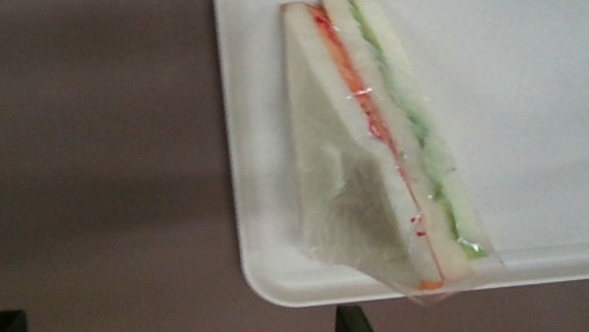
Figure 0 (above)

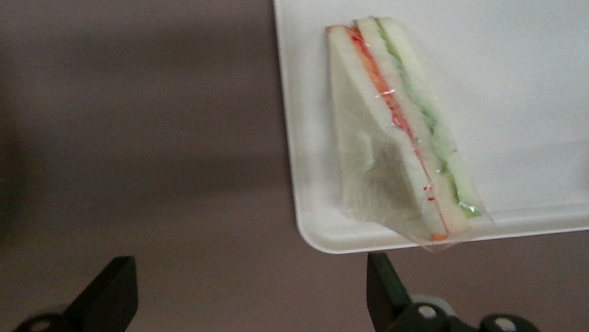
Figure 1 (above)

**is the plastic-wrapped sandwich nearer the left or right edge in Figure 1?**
right

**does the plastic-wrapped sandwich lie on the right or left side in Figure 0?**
right

